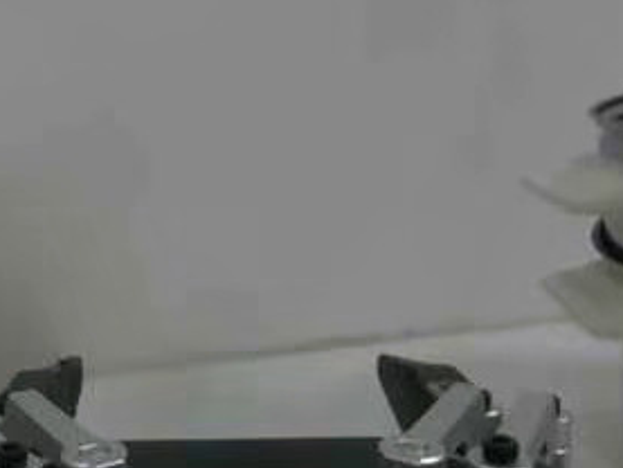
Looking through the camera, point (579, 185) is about 15.0 inches away.
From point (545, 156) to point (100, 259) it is 16.7 inches.
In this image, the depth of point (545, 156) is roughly 27.7 inches.
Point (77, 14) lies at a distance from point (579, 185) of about 18.4 inches.
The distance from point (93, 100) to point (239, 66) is 5.5 inches.
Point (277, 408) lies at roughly 23.9 inches from the camera.
